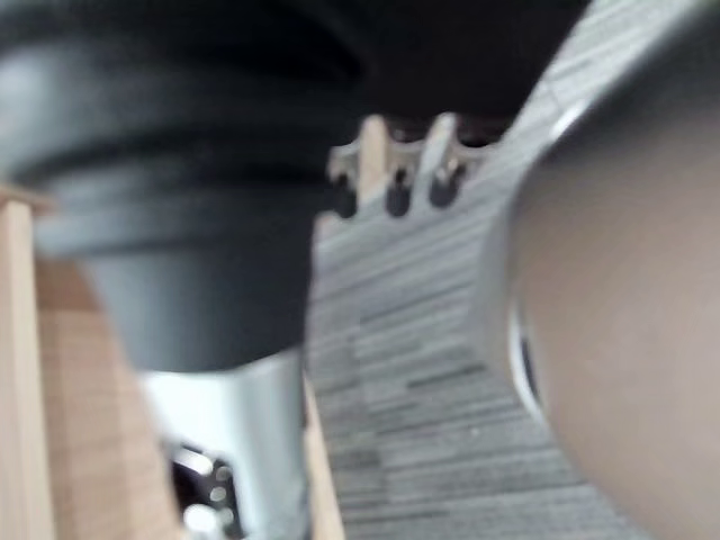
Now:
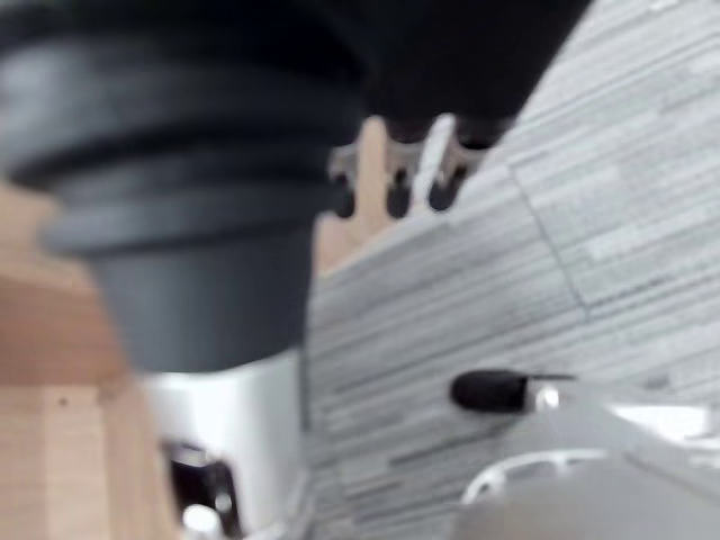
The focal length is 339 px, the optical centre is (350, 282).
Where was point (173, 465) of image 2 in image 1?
on the gripper
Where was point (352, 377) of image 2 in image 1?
[375, 309]
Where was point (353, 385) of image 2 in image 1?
[375, 316]
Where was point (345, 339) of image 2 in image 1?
[368, 273]
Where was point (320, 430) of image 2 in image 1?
[344, 356]
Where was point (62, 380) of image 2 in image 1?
hidden
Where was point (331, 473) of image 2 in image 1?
[355, 393]
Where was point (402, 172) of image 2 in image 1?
on the gripper
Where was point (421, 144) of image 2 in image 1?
on the gripper
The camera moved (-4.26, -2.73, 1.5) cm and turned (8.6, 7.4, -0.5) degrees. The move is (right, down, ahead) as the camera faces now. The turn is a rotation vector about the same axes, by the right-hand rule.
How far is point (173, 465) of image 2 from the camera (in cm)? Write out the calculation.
Same point in image 1: it moves with the camera, so can't triangulate
Estimated depth ≈ 6.8 cm
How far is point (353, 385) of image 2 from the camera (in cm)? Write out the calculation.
Same point in image 1: (375, 316)
Lens distortion: small
With the camera's turn undone = (375, 316) rotated by (-8.6, -7.4, 0.5) degrees = (331, 369)
Shift in x = 331 - 353 = -22 px
Pixels from centre = 331 - 350 = -19 px
Depth = (focal length × move right - pixels from centre × move ahead) / shift = (339 × (-4.26) - (-19) × 1.5) / (-22) = (-1444.14 - (-28.5)) / (-22) = -1415.64 / (-22) = 64.3 cm
